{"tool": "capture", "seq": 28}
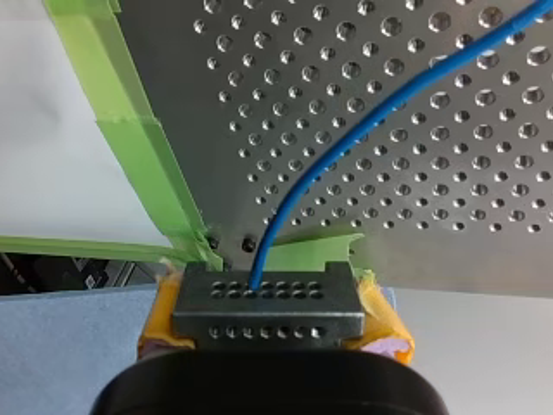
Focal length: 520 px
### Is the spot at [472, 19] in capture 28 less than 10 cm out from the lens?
no

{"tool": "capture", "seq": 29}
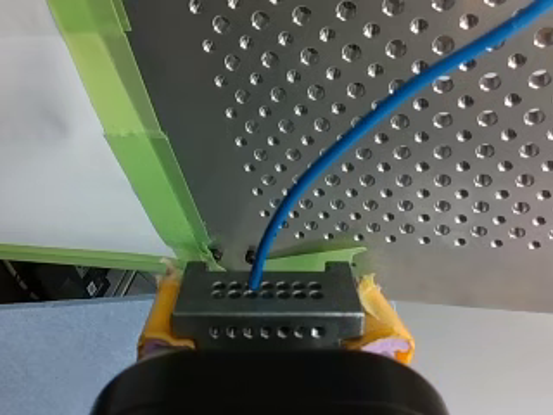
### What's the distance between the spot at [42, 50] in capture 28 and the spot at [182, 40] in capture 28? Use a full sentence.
The actual distance between the spot at [42, 50] in capture 28 and the spot at [182, 40] in capture 28 is close to 9.0 cm.

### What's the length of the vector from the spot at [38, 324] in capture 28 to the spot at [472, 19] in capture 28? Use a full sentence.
The real-world distance between the spot at [38, 324] in capture 28 and the spot at [472, 19] in capture 28 is approximately 41.8 cm.

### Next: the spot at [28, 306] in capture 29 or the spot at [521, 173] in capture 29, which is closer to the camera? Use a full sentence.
Of the spot at [28, 306] in capture 29 and the spot at [521, 173] in capture 29, the one in front from the camera's view is the spot at [521, 173] in capture 29.

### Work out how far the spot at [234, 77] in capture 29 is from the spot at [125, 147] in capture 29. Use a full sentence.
The straight-line distance between the spot at [234, 77] in capture 29 and the spot at [125, 147] in capture 29 is 10.1 cm.

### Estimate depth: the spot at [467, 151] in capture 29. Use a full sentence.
Measured from the camera, the spot at [467, 151] in capture 29 is 27.3 cm away.

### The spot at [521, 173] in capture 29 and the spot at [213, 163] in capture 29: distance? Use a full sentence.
Going straight from the spot at [521, 173] in capture 29 to the spot at [213, 163] in capture 29 covers 17.4 cm.

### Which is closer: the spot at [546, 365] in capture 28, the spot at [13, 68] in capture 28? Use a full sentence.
Between the spot at [546, 365] in capture 28 and the spot at [13, 68] in capture 28, the lens is nearest to the spot at [13, 68] in capture 28.

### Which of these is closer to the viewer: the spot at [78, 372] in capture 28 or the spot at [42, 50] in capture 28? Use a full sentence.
Comparing the spot at [78, 372] in capture 28 with the spot at [42, 50] in capture 28, the nearer to the camera is the spot at [42, 50] in capture 28.

